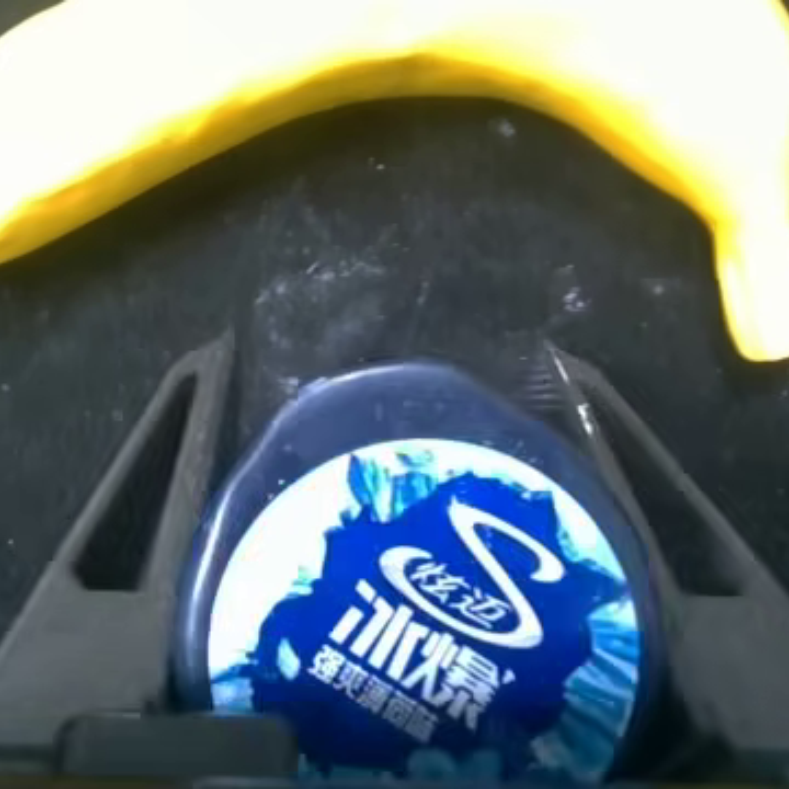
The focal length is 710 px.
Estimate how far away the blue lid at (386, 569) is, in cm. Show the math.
Physical size ≈ 3.9 cm
Edges: (199, 567), (626, 573)
Apparent size = √((626 − 199)² + (573 − 567)²) = 427 px
Distance from the camera = focal length × physical size / apparent size = 710 × 3.9 / 427 = 6.5 cm
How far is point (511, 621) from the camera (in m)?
0.063
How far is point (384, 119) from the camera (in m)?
0.144
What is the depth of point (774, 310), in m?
0.123
